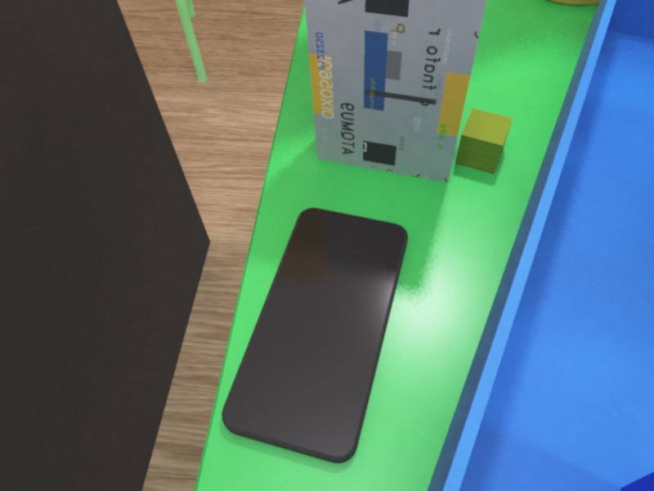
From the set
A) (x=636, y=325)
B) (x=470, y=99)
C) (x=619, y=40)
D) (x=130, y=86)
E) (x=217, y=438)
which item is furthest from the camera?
(x=130, y=86)

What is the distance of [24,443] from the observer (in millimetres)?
695

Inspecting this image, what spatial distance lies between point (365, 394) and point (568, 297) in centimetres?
14.1

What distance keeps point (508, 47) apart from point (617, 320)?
0.267m

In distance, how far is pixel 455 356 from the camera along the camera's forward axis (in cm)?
31.7

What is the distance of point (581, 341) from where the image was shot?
1.034ft

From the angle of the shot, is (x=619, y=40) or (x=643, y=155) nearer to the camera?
(x=643, y=155)

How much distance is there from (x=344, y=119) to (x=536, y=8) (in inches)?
10.54

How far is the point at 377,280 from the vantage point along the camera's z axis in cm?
33.9

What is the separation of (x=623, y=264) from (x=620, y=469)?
128 millimetres

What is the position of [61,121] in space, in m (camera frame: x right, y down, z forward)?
(-0.358, -0.167, 0.731)

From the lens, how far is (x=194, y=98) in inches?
68.14

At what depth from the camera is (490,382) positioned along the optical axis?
18.4 cm

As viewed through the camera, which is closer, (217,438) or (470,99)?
(217,438)

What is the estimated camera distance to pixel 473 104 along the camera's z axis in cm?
43.7

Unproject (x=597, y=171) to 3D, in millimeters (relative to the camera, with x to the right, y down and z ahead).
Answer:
(194, -53, 388)

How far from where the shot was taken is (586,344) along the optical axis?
1.030ft
